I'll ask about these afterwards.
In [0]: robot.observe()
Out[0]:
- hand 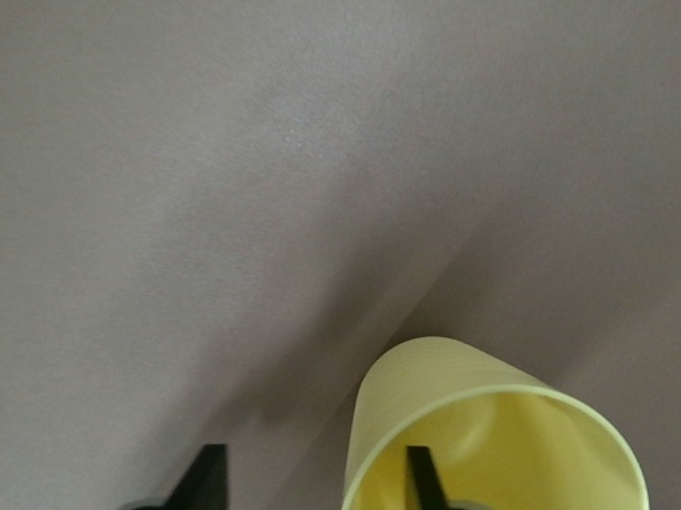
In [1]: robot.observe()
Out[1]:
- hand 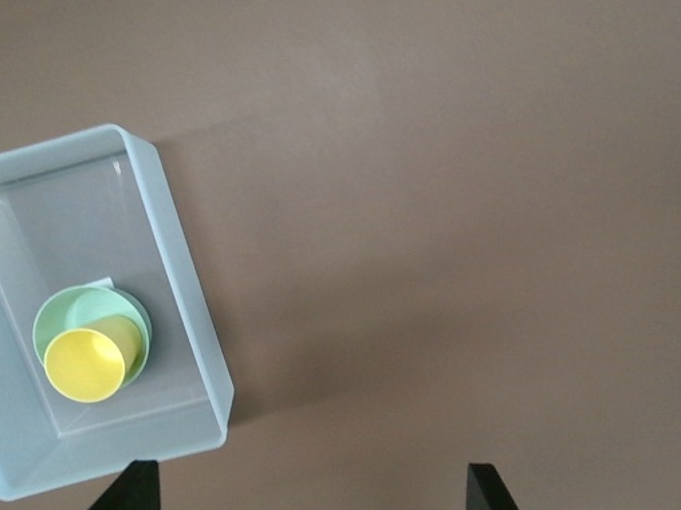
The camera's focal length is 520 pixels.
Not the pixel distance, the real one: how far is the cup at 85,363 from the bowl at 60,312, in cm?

10.1

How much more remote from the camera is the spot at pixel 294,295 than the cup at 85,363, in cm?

9.5

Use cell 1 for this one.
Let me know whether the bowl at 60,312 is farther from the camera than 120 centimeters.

No.

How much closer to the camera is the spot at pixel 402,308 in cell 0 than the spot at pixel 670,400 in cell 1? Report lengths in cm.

41.9

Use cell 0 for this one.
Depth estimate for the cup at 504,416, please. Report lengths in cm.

19.9

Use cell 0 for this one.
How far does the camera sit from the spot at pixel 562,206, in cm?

20.3

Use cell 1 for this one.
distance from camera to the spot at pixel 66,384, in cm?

49.1

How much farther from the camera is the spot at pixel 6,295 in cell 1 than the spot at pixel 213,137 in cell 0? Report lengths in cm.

39.4

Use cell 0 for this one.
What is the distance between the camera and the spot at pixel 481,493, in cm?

19.0

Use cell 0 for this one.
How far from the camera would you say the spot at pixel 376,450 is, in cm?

12.1

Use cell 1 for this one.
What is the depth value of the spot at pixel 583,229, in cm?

58.7

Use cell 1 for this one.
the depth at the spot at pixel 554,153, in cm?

57.3

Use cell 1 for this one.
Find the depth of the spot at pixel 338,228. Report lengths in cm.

58.2

